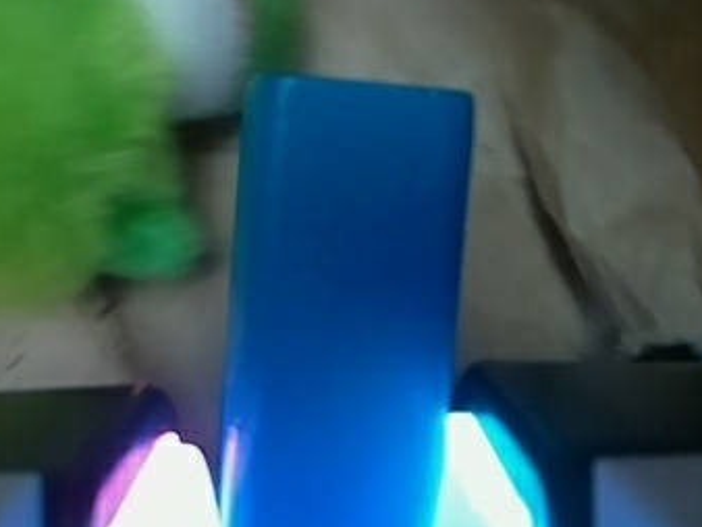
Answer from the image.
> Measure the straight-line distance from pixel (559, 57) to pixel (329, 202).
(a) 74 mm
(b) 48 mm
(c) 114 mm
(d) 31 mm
(b) 48 mm
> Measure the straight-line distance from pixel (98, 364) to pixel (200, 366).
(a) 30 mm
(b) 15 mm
(b) 15 mm
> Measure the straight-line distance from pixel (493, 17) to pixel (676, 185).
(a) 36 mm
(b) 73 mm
(a) 36 mm
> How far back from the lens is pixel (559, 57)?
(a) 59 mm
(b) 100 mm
(b) 100 mm
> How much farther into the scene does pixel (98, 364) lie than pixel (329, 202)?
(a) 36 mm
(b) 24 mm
(b) 24 mm
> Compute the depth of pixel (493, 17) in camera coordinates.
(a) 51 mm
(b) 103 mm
(b) 103 mm
